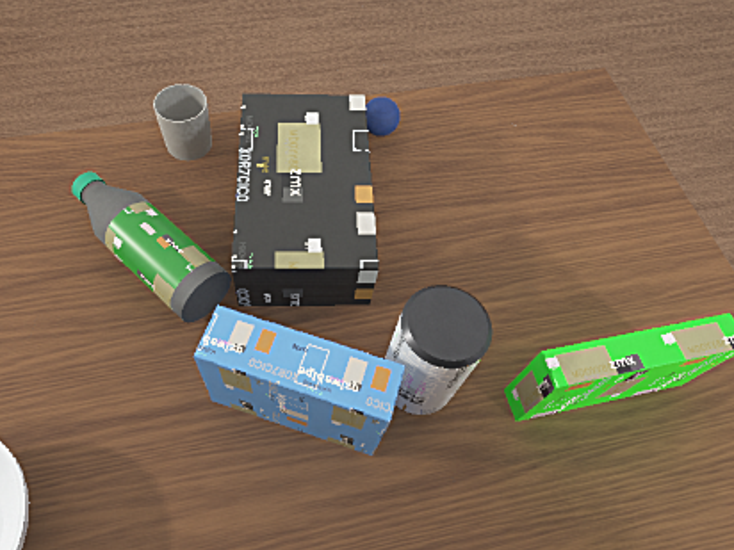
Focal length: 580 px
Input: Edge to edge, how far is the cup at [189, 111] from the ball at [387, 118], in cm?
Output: 16.8
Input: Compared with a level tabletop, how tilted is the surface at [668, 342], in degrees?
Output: 0
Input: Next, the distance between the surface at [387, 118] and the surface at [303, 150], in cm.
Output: 12.8
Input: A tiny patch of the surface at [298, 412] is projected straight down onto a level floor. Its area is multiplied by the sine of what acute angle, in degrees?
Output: 0
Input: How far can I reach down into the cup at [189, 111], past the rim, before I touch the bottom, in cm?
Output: 5.2
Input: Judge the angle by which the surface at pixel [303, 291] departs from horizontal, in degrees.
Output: 90
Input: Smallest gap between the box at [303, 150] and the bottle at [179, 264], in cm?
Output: 0.5
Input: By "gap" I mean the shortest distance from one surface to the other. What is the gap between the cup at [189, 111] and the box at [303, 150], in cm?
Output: 3.8
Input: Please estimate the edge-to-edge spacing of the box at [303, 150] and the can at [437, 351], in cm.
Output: 5.0
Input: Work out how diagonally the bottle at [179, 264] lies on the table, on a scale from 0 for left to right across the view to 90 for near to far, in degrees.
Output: 41
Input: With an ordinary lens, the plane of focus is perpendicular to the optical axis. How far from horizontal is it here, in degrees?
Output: 30
